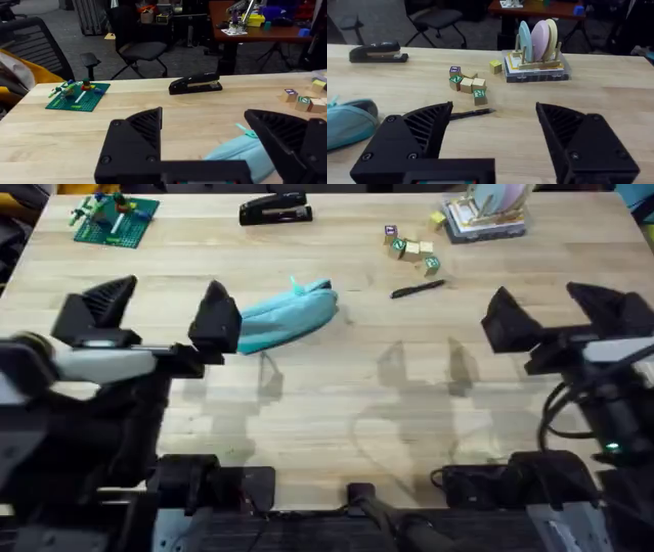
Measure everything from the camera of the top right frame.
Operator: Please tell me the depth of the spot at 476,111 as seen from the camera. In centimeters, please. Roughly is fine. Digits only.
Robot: 46
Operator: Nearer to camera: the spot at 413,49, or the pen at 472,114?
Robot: pen at 472,114
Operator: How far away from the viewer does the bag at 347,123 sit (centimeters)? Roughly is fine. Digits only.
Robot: 37
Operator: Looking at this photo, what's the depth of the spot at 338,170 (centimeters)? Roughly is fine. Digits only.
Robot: 36
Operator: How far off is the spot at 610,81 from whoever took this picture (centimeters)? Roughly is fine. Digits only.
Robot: 56
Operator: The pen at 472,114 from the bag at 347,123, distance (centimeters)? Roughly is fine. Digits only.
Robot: 25
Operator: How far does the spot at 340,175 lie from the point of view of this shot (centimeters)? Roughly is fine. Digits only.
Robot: 35
